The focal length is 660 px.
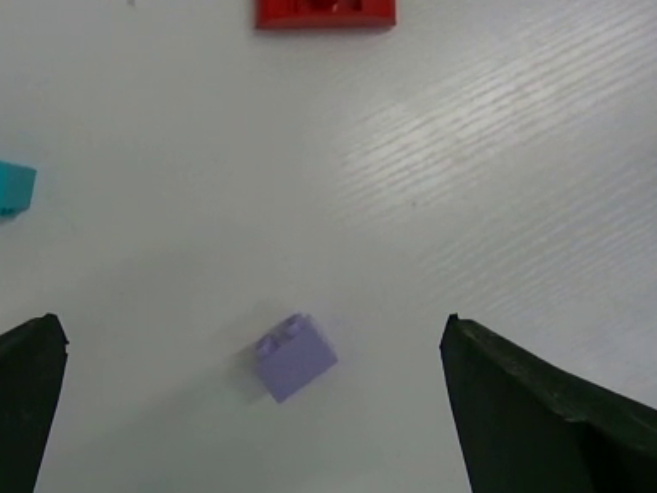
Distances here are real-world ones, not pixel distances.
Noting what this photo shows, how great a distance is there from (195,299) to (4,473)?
192 millimetres

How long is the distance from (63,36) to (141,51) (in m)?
0.037

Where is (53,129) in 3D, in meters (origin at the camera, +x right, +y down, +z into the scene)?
(-0.128, -0.054, 0.298)

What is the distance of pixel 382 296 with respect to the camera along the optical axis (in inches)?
12.14

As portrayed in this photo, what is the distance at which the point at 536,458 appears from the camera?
10.1 centimetres

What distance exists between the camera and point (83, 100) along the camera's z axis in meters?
0.299

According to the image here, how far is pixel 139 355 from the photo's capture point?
0.998 feet

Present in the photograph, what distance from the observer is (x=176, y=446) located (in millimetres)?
307

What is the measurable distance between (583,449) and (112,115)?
10.46 inches

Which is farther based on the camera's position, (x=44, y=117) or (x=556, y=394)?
(x=44, y=117)

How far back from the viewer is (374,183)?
1.004ft

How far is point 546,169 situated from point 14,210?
242 mm

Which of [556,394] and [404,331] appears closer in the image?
[556,394]

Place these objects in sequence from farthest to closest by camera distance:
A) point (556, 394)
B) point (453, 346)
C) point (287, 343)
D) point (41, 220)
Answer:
point (41, 220)
point (287, 343)
point (453, 346)
point (556, 394)

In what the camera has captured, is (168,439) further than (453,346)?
Yes

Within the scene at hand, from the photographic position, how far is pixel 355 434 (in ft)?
1.018

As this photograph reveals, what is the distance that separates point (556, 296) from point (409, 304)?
0.068 metres

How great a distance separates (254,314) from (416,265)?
0.078 m

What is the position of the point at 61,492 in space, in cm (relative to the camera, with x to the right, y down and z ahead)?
(-12.7, 11.7, 30.5)

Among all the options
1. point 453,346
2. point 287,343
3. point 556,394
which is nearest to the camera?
point 556,394

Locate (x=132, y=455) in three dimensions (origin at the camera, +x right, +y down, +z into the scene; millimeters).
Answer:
(-93, 99, 306)

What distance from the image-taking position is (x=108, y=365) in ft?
0.996

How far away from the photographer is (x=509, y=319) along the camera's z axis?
311 millimetres
